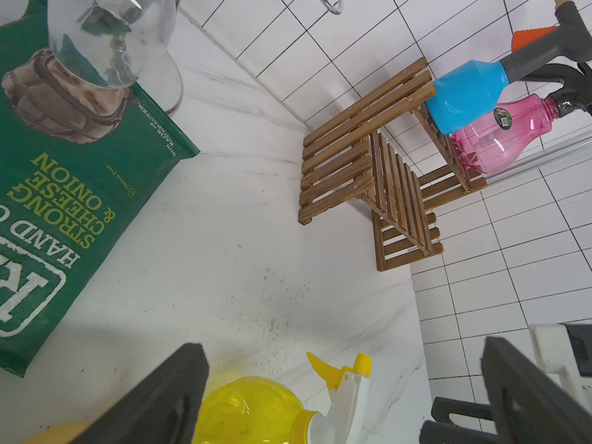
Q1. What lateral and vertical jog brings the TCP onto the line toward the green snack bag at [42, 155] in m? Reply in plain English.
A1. Approximately 0.226 meters left and 0.010 meters up.

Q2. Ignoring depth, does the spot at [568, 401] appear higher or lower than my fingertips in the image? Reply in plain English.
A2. In the image, the spot at [568, 401] appears lower than the fingertips.

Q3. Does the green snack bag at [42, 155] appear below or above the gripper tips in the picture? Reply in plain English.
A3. In the picture, the green snack bag at [42, 155] is above the gripper tips.

